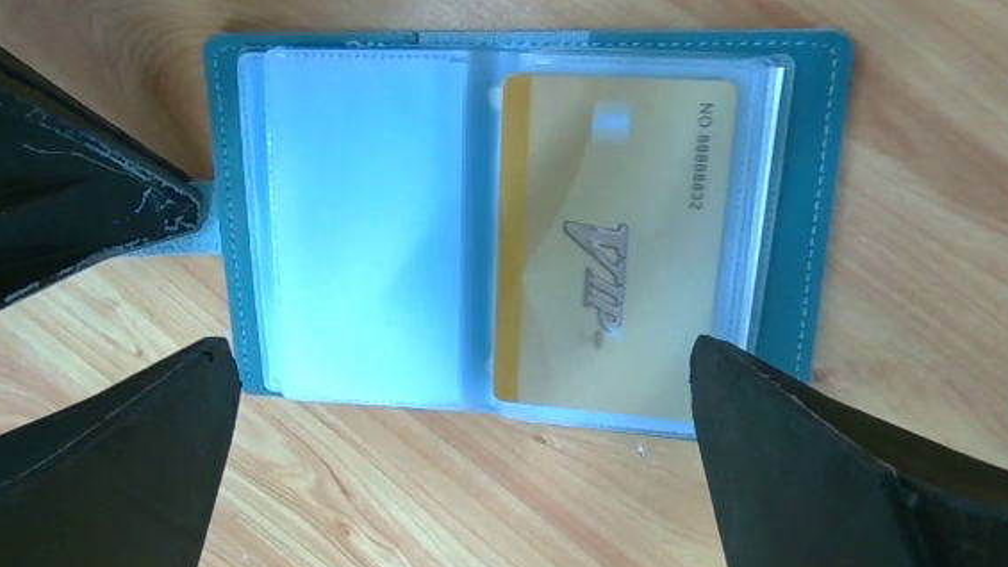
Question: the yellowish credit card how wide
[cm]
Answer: 5.4 centimetres

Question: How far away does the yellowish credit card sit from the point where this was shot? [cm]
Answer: 18.1 centimetres

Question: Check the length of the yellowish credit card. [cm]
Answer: 8.5 centimetres

